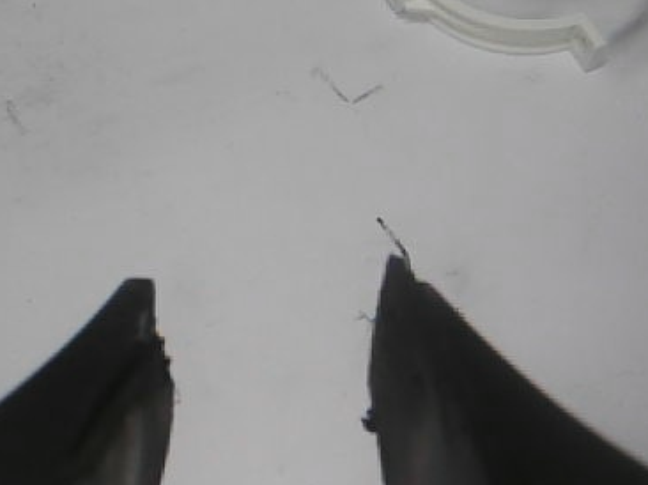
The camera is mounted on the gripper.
1. Is pixel 546,41 nearer the camera than pixel 372,462 is? Answer yes or no.
No.
2. Report the depth value at pixel 570,161.
Around 39.2 cm.
3. Pixel 300,169 — depth?
That's 39.6 cm.
